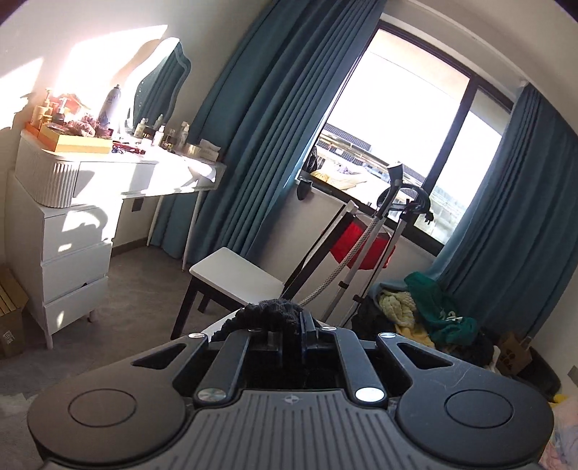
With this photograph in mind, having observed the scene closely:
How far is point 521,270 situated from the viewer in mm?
1387

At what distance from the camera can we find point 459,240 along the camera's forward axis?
1452 mm

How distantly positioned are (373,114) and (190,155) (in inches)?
48.36

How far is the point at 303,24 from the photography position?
1.28m

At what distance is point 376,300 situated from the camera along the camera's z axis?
57.22 inches

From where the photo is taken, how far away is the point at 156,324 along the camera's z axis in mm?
1244

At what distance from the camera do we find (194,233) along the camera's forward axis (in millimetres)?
1722

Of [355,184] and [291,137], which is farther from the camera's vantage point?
[355,184]

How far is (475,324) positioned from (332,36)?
6.352 feet

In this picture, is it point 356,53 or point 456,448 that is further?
point 356,53

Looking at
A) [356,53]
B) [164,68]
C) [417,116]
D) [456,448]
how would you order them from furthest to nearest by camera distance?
1. [417,116]
2. [356,53]
3. [164,68]
4. [456,448]

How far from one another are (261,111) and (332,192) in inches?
27.15

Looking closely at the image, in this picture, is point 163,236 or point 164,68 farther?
point 163,236

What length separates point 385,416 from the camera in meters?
0.05

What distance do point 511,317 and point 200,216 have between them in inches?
93.29

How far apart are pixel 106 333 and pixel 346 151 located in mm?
1788

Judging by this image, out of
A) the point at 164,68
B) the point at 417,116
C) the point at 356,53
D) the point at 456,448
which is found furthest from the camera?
the point at 417,116

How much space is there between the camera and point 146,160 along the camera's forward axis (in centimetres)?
85.6

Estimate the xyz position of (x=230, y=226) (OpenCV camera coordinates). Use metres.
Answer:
(-0.387, -0.163, 1.678)

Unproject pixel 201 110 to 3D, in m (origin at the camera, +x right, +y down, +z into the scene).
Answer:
(-0.594, -0.929, 1.527)

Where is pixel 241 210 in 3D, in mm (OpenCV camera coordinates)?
(-309, -260, 1640)

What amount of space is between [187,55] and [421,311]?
1964mm

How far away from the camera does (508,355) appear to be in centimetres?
131.2
